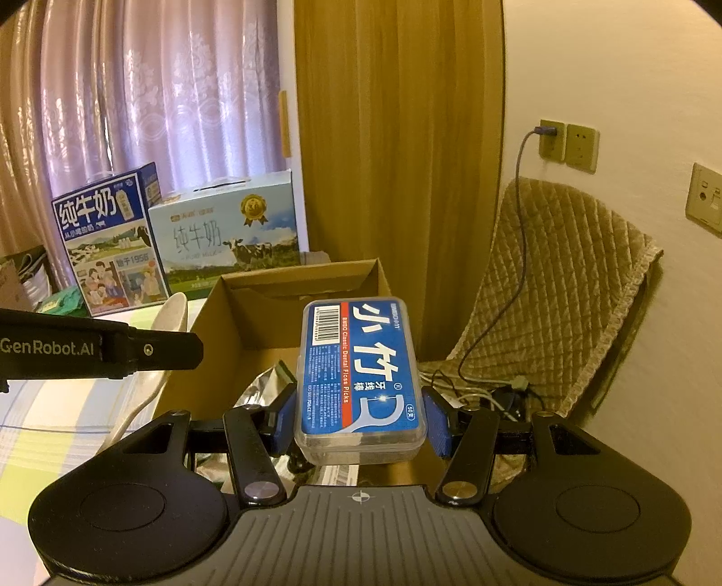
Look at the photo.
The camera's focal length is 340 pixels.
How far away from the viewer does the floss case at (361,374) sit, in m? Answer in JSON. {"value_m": 0.133}
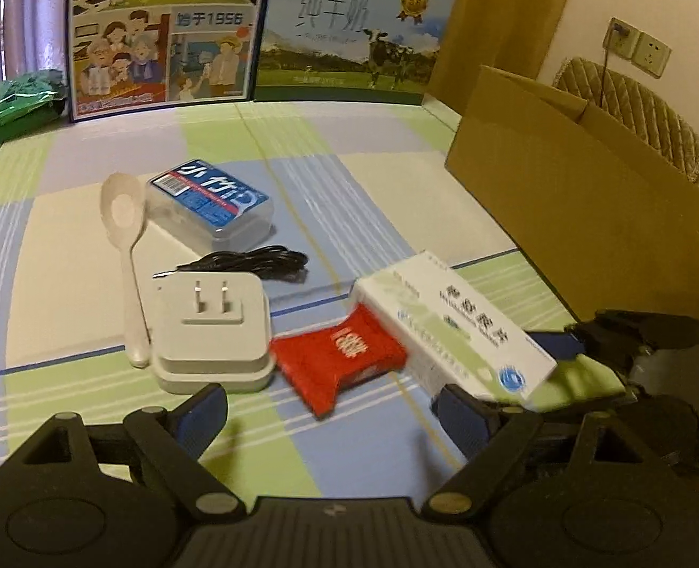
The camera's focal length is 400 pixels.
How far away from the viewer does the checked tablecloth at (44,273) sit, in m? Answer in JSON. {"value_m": 0.207}
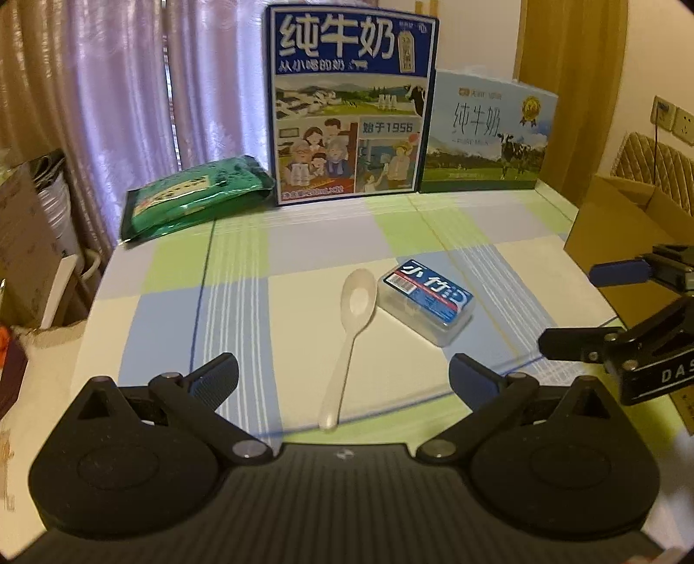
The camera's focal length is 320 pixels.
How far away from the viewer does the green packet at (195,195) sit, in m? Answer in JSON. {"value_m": 0.384}
